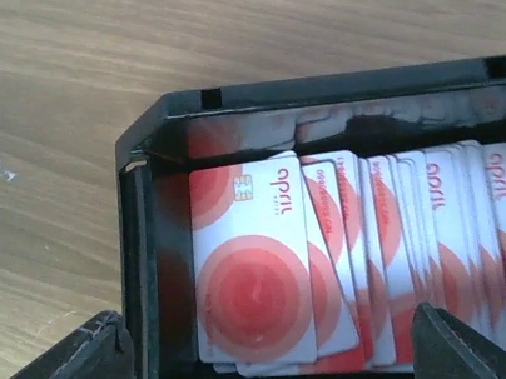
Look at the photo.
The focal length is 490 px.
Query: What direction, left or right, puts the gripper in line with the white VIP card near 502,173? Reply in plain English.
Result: I'm going with right.
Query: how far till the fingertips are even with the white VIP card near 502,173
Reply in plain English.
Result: About 0.109m along the axis.
